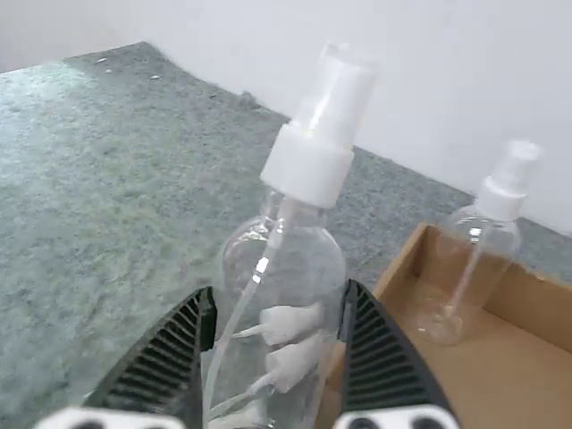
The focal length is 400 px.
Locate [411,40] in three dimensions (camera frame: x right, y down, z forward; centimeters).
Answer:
(13.5, -20.1, 46.6)

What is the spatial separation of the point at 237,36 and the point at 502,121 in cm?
38.7

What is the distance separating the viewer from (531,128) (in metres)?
0.442

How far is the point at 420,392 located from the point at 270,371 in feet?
0.201

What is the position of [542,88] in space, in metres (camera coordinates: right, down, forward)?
(0.257, -0.131, 0.418)

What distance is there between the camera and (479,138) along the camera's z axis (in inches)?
18.89

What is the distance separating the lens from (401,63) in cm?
48.6

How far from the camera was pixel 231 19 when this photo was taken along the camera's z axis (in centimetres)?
59.4

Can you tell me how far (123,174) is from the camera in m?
0.430

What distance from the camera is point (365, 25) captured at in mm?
484

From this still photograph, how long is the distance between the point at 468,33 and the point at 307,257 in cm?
41.2

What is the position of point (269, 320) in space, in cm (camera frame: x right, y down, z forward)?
(-0.7, 3.2, 12.2)

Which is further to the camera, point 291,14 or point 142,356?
point 291,14

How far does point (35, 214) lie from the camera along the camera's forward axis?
367 mm

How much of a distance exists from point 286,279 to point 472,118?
0.432 metres

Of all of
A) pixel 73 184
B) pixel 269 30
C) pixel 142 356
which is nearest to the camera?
pixel 142 356

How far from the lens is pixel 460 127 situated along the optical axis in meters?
0.485

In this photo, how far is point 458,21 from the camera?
42.7cm

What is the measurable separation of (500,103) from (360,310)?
423mm

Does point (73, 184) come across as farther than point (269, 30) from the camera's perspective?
No

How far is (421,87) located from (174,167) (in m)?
0.307

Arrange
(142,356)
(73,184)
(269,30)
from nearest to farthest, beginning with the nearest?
(142,356) → (73,184) → (269,30)

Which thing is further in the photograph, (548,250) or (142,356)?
(548,250)
